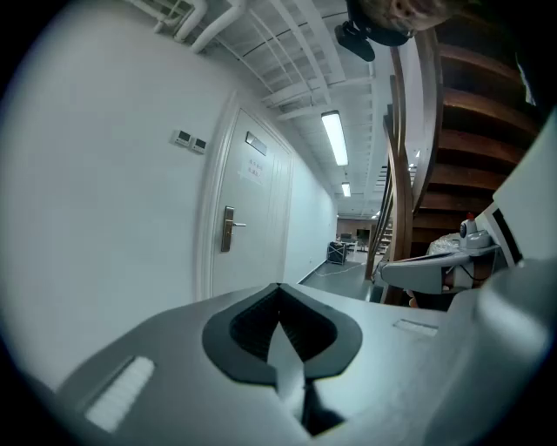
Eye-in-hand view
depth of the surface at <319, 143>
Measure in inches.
80.5 in
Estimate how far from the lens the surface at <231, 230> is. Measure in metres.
0.933 m
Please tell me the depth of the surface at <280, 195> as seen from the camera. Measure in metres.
1.477 m
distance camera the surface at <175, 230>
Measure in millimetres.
606 mm
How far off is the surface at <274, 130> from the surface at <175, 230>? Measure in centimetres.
135.2 cm
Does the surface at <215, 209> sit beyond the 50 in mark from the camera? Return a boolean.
false
